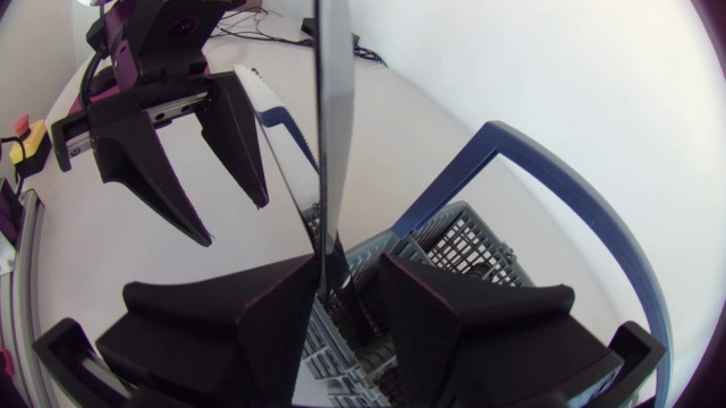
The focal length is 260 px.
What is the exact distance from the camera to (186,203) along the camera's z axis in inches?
4.20

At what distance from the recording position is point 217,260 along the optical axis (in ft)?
0.73

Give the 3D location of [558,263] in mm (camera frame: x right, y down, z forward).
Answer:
(406, 143, 373)

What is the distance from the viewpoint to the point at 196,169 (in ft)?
0.93

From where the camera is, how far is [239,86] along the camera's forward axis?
5.84 inches

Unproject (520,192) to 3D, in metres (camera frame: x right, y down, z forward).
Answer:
(0.380, 0.003, 0.498)

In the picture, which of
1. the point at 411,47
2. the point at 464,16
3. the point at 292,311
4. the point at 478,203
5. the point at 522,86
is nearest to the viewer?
the point at 292,311

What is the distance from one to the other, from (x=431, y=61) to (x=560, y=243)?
1.930ft

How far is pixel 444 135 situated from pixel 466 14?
35.8 centimetres

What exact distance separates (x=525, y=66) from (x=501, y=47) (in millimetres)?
78

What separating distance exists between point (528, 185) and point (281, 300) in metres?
0.65

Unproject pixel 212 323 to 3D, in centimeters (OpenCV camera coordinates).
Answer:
(-2.3, 2.2, 3.4)

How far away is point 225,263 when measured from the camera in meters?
0.22

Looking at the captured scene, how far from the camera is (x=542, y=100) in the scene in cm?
44.4

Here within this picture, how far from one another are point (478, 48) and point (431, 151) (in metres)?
0.34

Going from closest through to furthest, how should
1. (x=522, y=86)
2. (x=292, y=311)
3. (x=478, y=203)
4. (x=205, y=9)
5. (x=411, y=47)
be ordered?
(x=292, y=311) → (x=205, y=9) → (x=478, y=203) → (x=522, y=86) → (x=411, y=47)

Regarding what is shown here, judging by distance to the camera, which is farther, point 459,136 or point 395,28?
point 395,28

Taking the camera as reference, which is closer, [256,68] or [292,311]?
[292,311]

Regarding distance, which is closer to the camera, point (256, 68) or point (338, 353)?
point (338, 353)

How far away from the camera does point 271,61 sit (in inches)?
22.56

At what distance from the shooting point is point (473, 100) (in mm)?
592

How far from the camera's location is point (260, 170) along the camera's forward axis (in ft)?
0.49
